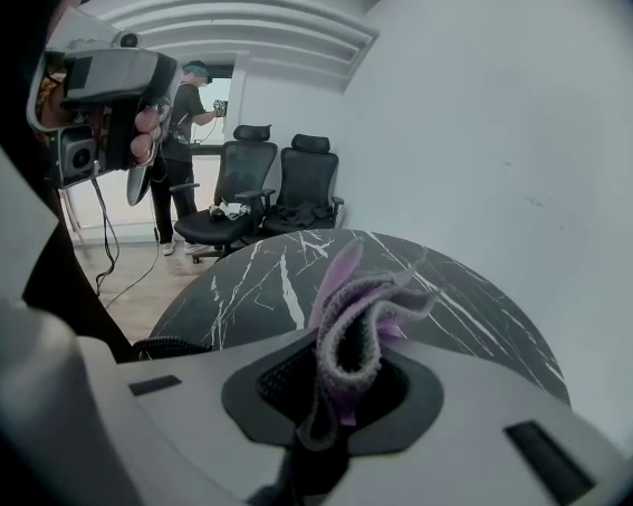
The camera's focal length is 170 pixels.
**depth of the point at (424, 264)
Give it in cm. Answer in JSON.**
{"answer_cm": 42.6}

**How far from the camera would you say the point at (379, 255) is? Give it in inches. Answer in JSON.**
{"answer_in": 17.4}

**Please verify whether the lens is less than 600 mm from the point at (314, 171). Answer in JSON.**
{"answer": false}

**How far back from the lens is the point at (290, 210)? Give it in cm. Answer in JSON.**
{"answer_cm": 130.8}

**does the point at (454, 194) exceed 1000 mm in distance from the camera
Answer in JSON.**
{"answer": false}

